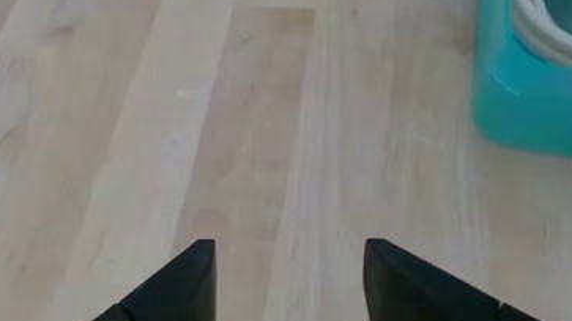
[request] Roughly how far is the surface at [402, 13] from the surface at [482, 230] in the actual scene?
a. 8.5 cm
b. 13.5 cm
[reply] b
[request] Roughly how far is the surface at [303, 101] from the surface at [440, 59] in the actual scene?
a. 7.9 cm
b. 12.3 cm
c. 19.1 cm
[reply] a
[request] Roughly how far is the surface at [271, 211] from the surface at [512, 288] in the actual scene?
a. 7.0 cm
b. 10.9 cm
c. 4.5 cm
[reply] b
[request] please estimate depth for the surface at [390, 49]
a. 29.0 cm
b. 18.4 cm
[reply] a
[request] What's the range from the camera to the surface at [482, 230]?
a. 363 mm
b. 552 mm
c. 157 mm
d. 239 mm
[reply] d
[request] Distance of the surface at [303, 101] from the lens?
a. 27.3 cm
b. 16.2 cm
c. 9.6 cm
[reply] a
